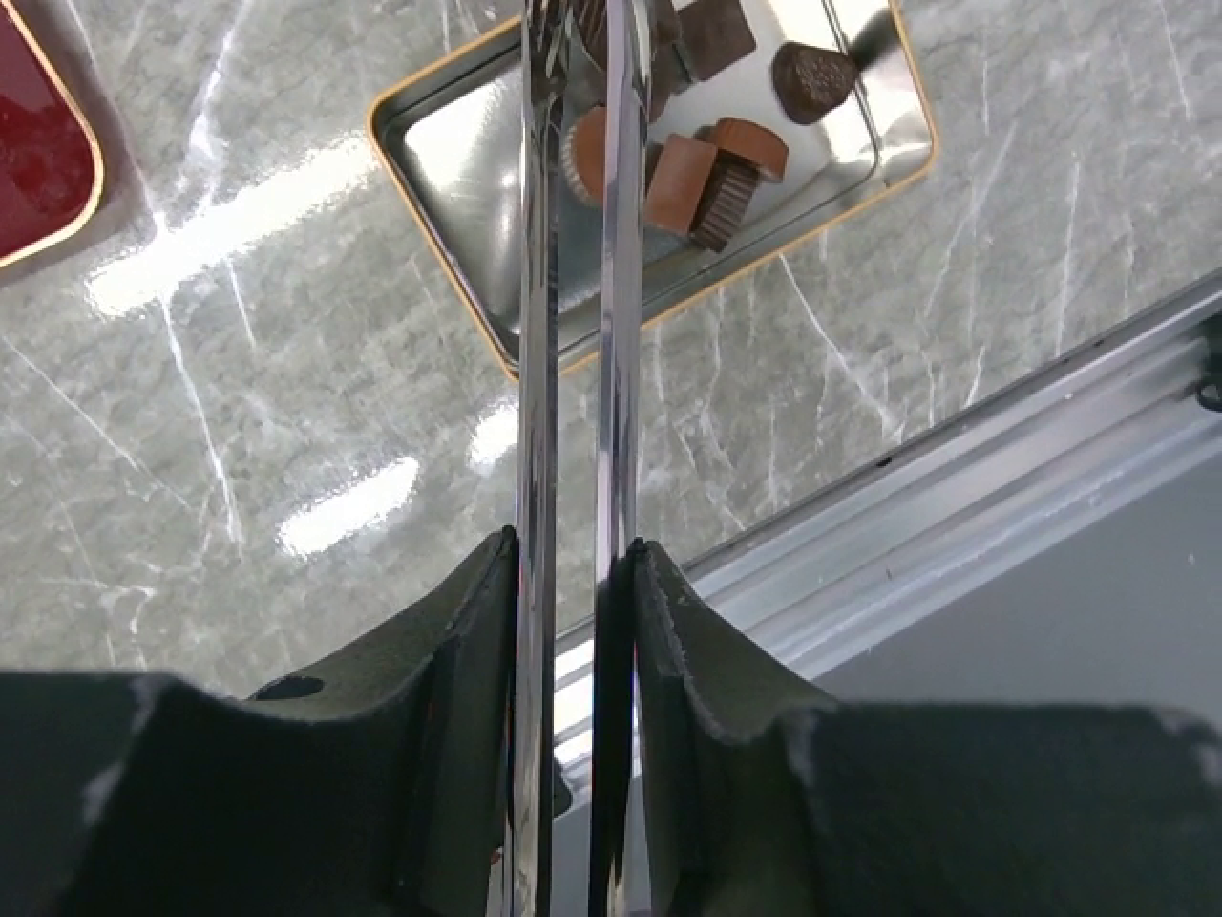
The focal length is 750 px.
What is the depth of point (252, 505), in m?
0.330
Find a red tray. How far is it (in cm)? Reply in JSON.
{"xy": [48, 144], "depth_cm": 27.3}
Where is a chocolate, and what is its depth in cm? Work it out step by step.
Position in the image: (812, 77)
Endpoints: (773, 77), (849, 95)
Size in the image = sqrt((849 - 773)^2 + (95 - 77)^2) = 78 px
True size: about 3.2 cm
Distance from the camera = focal length * true size / size in the image = 750 * 3.2 / 78 = 30.8 cm
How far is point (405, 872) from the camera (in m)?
0.070
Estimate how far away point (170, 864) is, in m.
0.036
